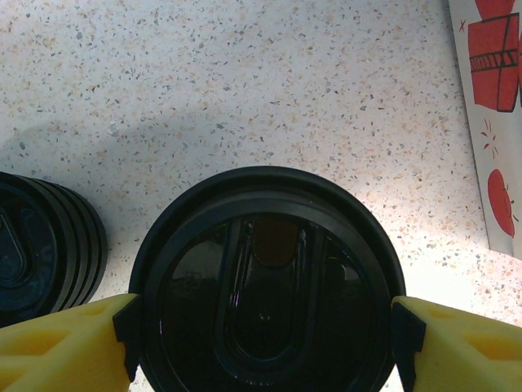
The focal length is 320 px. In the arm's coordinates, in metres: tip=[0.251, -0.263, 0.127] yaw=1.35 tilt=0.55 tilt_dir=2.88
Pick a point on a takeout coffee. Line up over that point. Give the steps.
Takeout coffee: at (265, 303)
Going straight down, the gripper lands at: (265, 312)
Offset right in the image ≈ 0.000 m
Offset up in the image ≈ 0.003 m
Image right, in the arm's axes = (cos(yaw), sin(yaw)) = (cos(1.35), sin(1.35)) = (0.219, 0.976)
Image up, in the arm's axes = (-sin(yaw), cos(yaw)) = (-0.976, 0.219)
Move = offset right × image right + offset up × image up = 0.000 × (0.219, 0.976) + 0.003 × (-0.976, 0.219) = (-0.003, 0.001) m
New position = tip + move = (0.251, -0.263) + (-0.003, 0.001) = (0.248, -0.262) m
Length of the move = √((-0.003)² + 0.001²) = 0.003 m
Lined up already (within 0.02 m)? 0.003 < 0.02, so yes
